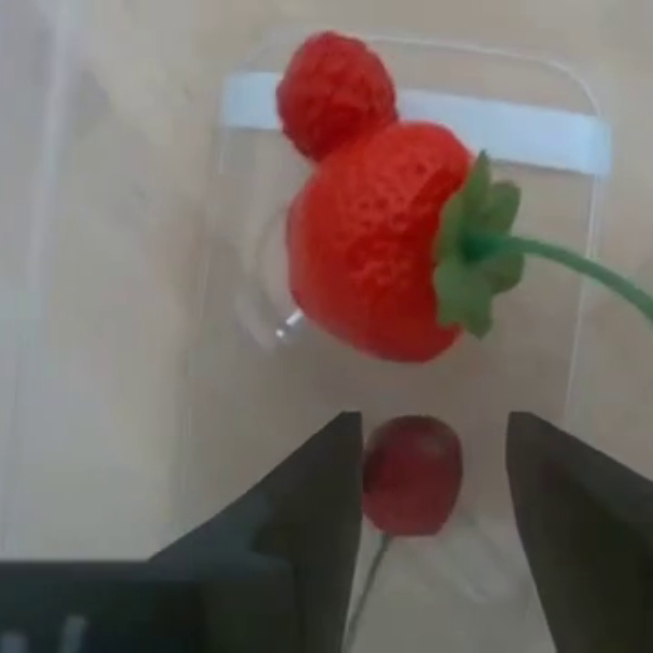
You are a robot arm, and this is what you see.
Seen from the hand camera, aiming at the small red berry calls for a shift up.
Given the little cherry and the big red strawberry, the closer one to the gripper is the little cherry.
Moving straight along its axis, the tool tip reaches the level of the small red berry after 17 millimetres.
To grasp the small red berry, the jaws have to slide left.
